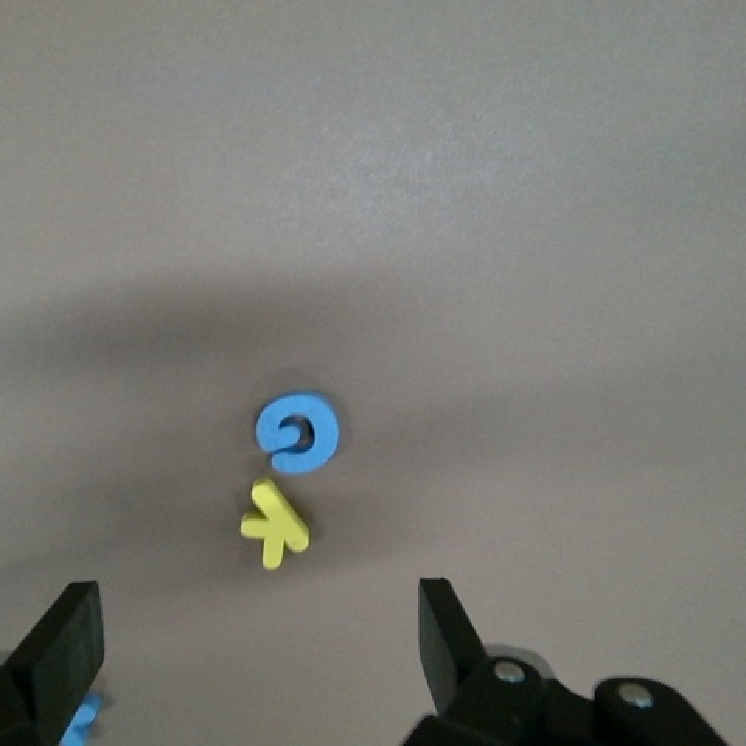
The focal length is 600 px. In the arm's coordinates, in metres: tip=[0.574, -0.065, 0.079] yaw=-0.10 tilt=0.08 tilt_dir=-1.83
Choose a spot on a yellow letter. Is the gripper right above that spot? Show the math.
Yellow letter: pixel (274, 524)
Going straight down, the gripper lands at: (273, 490)
Offset right in the picture: about 0.000 m
Offset up in the picture: about -0.014 m
Picture right, in the arm's axes = (cos(yaw), sin(yaw)) = (cos(-0.10), sin(-0.10)) = (0.995, -0.100)
Picture up, in the arm's axes = (-sin(yaw), cos(yaw)) = (0.100, 0.995)
Move = offset right * picture right + offset up * picture up = 0.000 * (0.995, -0.100) + (-0.014) * (0.100, 0.995) = (-0.001, -0.014) m
New position = tip + move = (0.574, -0.065) + (-0.001, -0.014) = (0.573, -0.079) m
Distance to move = sqrt((-0.001)^2 + (-0.014)^2) = 0.014 m
Lined up (within 0.02 m)? 0.014 < 0.02, so yes
